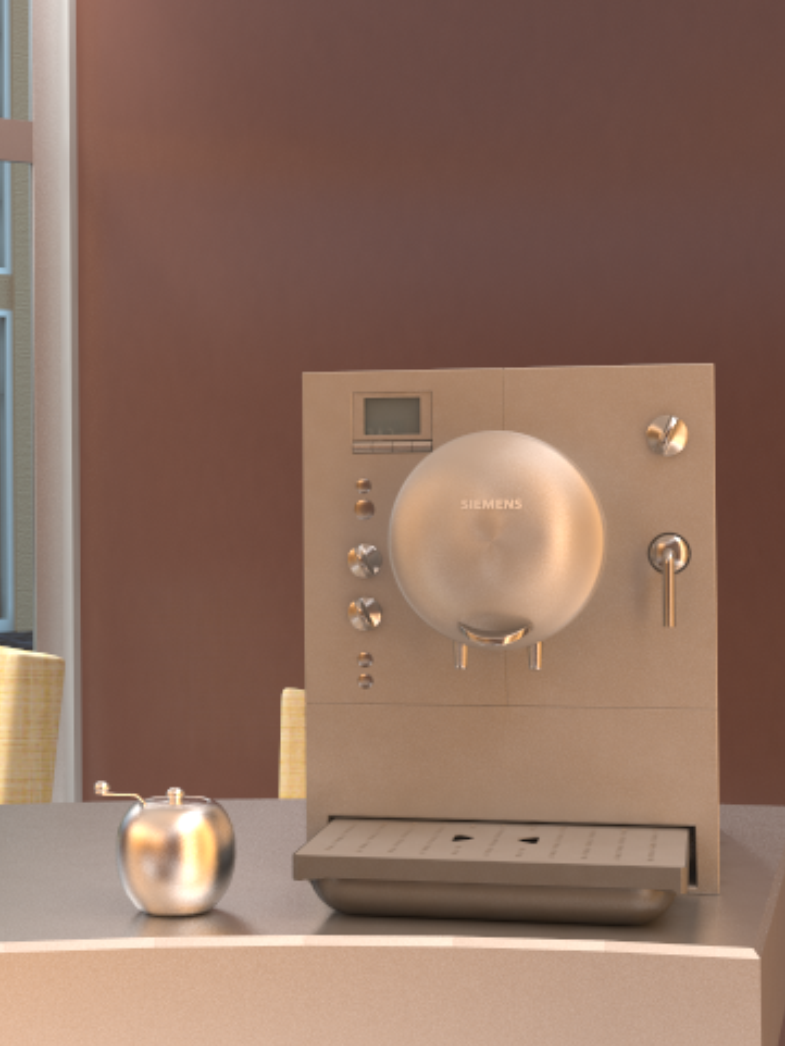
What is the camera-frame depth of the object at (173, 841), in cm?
120.1
